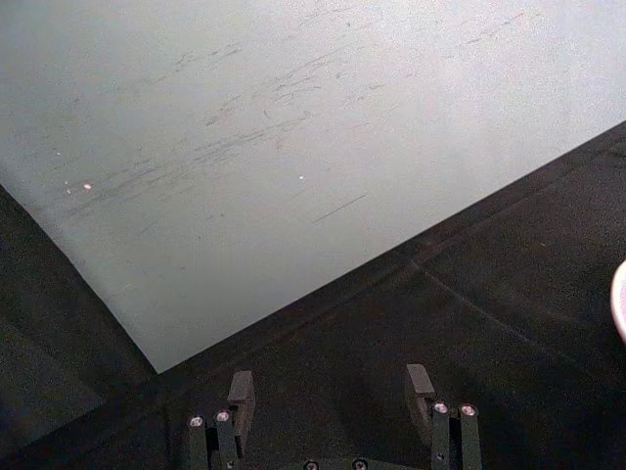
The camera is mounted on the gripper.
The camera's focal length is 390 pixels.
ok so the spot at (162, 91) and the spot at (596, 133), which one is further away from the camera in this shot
The spot at (596, 133)
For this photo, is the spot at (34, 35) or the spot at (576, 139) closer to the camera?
The spot at (34, 35)
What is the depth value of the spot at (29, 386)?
~53.0 cm
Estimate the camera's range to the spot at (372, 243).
~81.0 cm
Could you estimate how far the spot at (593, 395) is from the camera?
~26.0 cm
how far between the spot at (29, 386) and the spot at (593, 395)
~65.3 cm
